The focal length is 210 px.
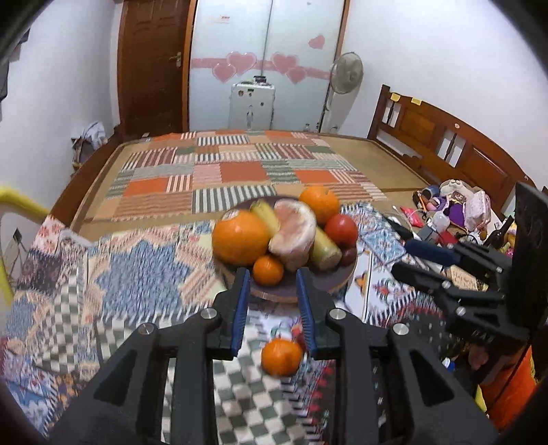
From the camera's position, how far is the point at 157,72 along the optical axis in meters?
1.70

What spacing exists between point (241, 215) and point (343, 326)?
0.19 metres

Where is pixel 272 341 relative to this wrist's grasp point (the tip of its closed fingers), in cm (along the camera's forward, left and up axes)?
(4.0, 0.2, -7.6)

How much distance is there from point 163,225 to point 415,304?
622 mm

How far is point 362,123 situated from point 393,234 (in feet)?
5.67

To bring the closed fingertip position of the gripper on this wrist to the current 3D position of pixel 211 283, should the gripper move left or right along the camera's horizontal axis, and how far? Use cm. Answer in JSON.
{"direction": "left", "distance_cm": 7.7}

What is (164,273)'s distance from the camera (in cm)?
24.0

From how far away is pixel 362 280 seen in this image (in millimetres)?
267

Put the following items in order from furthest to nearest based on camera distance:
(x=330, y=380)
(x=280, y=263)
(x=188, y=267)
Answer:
(x=188, y=267) → (x=280, y=263) → (x=330, y=380)

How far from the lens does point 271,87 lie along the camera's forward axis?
147.5cm

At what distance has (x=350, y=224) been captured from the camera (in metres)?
0.26

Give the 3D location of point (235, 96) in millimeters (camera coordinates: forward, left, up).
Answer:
(1474, 322, 1010)

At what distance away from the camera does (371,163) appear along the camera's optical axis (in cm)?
113.8

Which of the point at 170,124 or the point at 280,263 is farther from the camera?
the point at 170,124

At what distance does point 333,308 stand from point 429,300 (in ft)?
0.91

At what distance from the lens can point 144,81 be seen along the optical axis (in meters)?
1.72

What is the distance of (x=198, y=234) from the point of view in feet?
0.98

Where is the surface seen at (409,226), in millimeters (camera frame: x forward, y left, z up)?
(705, -526, -22)

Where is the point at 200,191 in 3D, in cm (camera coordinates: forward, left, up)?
(69.6, 25.7, 10.2)

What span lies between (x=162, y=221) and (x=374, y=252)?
556mm

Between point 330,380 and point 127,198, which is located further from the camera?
point 127,198

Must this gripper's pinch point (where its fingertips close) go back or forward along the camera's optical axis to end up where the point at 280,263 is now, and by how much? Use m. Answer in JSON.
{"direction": "forward", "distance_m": 0.102}

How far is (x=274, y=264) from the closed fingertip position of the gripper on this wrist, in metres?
0.10

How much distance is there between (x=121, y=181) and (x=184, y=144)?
42.0 cm

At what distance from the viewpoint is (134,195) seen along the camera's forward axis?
634 mm

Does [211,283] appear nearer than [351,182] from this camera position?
Yes

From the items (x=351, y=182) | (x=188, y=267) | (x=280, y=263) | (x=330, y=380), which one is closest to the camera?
(x=330, y=380)
